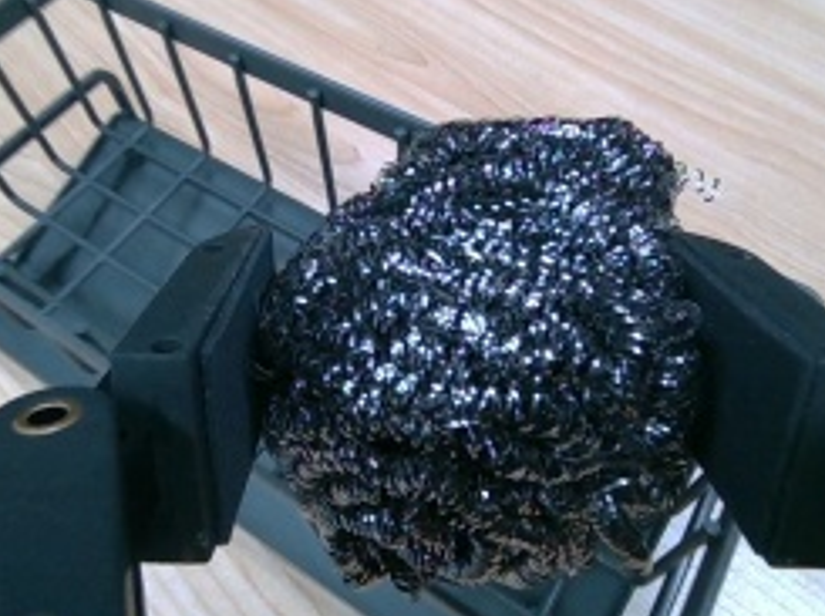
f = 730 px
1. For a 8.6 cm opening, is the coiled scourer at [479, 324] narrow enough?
yes
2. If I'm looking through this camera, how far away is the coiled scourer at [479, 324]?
7.6 cm
